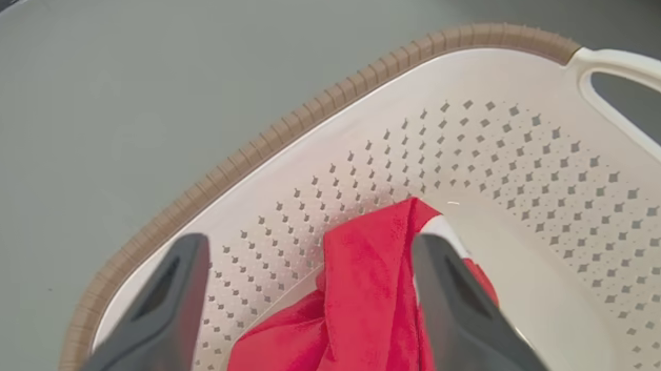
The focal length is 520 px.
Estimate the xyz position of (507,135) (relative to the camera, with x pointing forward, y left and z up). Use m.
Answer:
(0.320, -0.110, 0.031)

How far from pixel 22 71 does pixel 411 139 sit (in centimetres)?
44.9

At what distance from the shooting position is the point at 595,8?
0.499m

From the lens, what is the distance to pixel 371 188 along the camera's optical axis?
0.363 m

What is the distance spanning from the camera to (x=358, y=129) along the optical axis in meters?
0.315

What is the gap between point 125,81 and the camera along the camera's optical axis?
532 millimetres

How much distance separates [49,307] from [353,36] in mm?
367

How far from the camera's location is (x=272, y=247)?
0.335 meters

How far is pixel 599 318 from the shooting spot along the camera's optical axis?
32.9 cm

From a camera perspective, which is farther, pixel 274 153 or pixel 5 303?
pixel 5 303

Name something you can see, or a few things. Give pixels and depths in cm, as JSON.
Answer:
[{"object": "cream basket", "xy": [660, 265], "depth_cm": 27.4}]

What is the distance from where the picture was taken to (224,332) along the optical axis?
13.84 inches

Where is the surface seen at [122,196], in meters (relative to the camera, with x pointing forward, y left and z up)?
(0.473, 0.192, -0.010)

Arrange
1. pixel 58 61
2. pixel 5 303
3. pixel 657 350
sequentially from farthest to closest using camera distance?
pixel 58 61 → pixel 5 303 → pixel 657 350

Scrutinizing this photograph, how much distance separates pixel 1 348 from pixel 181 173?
0.213 metres

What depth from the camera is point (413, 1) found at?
0.485 m

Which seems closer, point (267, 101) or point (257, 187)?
point (257, 187)

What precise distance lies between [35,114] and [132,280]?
1.171 ft
